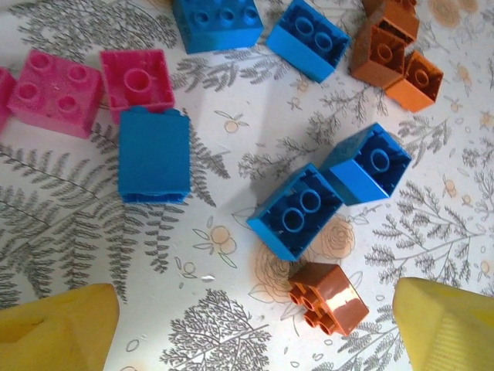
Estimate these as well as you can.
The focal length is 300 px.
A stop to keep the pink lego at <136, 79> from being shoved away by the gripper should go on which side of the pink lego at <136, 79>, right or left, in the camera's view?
Left
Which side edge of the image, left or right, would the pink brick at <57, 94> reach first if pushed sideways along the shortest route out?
Left
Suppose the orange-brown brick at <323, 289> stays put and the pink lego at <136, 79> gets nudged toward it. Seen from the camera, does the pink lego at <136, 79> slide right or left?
Right
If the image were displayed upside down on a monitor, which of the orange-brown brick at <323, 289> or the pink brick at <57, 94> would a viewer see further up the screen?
The orange-brown brick
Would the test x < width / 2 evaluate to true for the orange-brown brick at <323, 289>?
No
